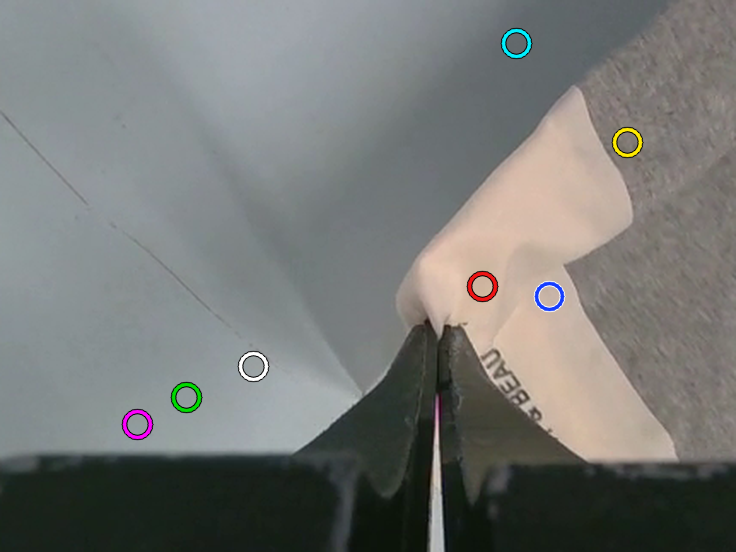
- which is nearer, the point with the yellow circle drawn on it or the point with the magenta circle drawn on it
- the point with the yellow circle drawn on it
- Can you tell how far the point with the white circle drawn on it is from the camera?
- 0.219 m
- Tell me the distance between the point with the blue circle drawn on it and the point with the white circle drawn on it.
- 0.102 m
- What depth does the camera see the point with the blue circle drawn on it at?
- 0.231 m
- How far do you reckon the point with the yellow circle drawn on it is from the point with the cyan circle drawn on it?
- 0.090 m
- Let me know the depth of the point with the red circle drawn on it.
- 0.149 m
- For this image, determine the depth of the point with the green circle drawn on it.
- 0.215 m
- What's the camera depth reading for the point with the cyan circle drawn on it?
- 0.233 m
